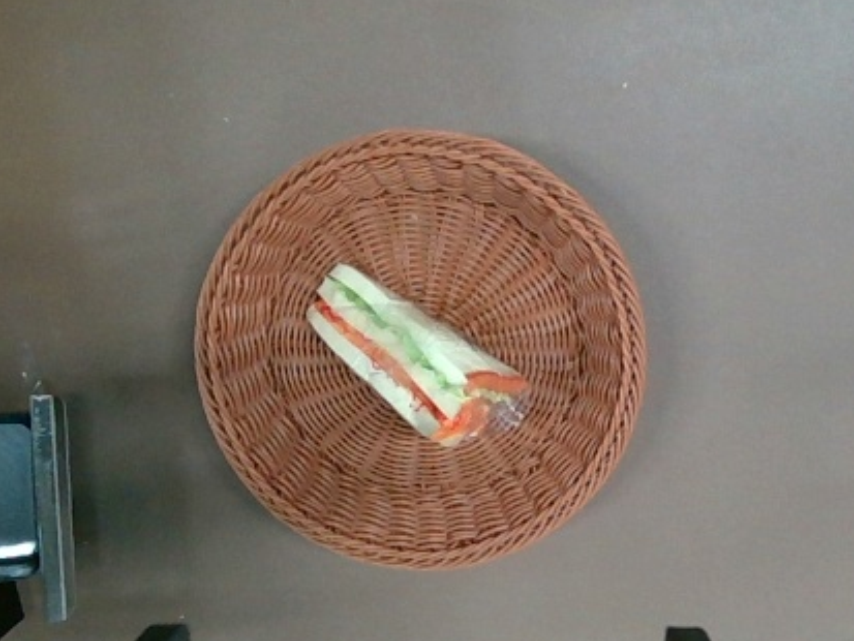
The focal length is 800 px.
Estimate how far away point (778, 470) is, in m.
0.603
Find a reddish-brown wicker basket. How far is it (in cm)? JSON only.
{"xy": [458, 222], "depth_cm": 53.9}
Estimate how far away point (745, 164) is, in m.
0.545
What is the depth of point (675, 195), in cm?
55.0
